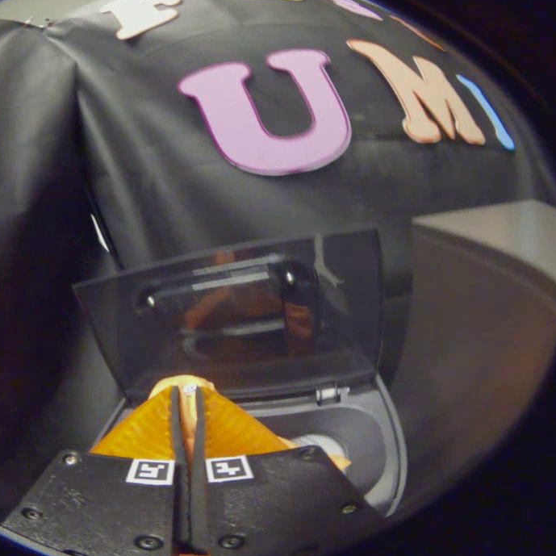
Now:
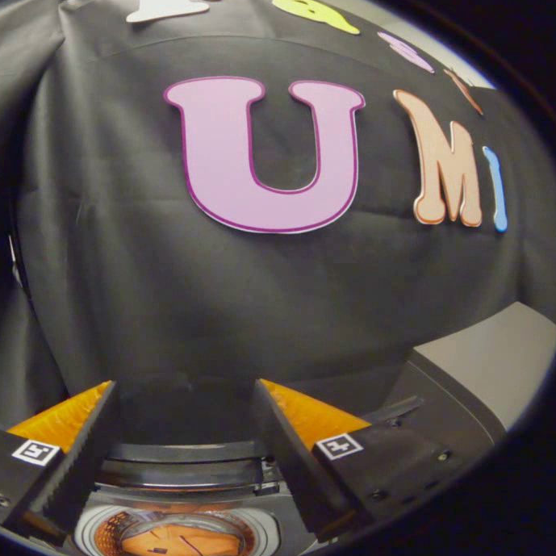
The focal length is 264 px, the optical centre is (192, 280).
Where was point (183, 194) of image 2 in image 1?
[218, 158]
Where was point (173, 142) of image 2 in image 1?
[199, 122]
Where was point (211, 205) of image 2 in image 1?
[242, 161]
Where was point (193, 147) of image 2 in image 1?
[216, 127]
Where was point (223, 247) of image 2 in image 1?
[256, 186]
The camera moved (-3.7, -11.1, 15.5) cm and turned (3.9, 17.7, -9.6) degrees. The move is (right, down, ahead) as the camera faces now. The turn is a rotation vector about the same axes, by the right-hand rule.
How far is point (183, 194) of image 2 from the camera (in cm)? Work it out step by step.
Match in image 1: (218, 158)
Lens distortion: too large to triangulate
Estimated depth ≈ 32.1 cm
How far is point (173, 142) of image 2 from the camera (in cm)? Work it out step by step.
Match in image 1: (199, 122)
Lens distortion: too large to triangulate
Estimated depth ≈ 29.9 cm
